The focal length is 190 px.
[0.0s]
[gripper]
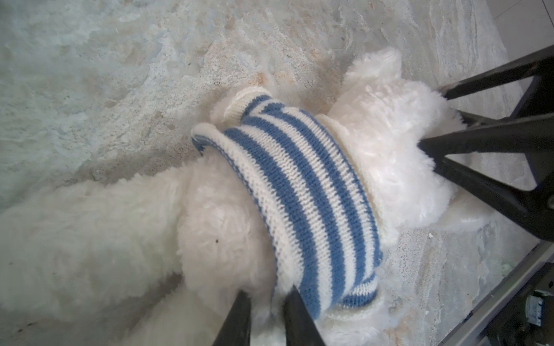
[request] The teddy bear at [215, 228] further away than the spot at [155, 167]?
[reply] No
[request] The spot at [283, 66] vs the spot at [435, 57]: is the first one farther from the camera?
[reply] No
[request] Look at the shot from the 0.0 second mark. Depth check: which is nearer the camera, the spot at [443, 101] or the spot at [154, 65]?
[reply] The spot at [443, 101]
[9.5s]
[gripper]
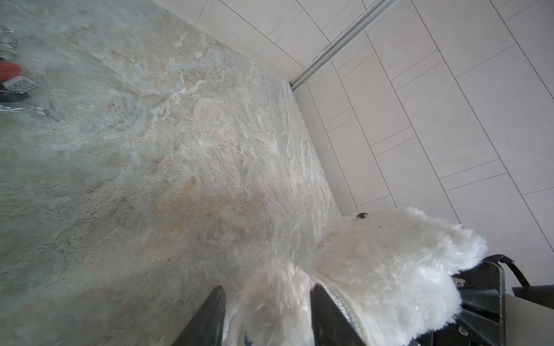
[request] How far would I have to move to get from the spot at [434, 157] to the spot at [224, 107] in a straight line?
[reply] 63.9 cm
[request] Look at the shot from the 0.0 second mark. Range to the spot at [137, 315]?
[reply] 13.7 cm
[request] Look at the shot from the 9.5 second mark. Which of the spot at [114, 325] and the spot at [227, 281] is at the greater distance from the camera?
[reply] The spot at [227, 281]
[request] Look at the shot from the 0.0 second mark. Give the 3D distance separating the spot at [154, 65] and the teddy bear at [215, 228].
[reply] 15.7 cm
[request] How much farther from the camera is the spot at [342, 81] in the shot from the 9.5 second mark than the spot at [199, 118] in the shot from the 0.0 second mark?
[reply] 57.2 cm
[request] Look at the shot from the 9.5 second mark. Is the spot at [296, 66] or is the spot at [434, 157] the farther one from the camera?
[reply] The spot at [296, 66]
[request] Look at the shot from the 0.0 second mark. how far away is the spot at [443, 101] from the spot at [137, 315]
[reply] 25.4 cm
